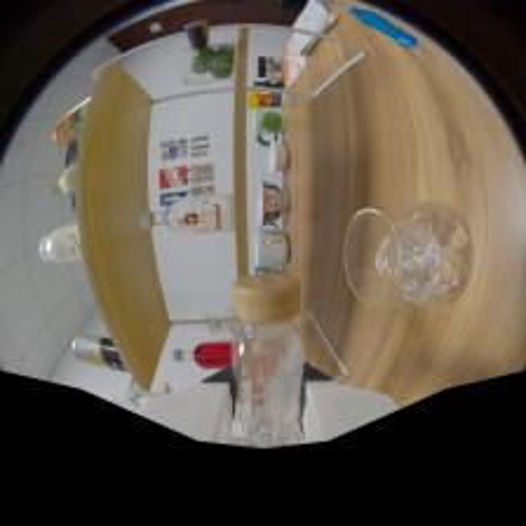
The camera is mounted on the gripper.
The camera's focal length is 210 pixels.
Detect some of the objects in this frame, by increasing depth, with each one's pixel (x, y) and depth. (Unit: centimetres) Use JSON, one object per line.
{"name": "glass of ice", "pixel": [398, 257], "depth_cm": 9.5}
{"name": "wooden shelf", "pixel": [240, 221], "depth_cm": 16.9}
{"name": "wooden shelf", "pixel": [113, 146], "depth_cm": 17.9}
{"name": "red bottle", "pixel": [210, 355], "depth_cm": 24.2}
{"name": "white mug", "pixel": [278, 153], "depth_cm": 52.1}
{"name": "white mug", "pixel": [271, 200], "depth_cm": 53.9}
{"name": "white mug", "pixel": [271, 245], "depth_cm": 59.6}

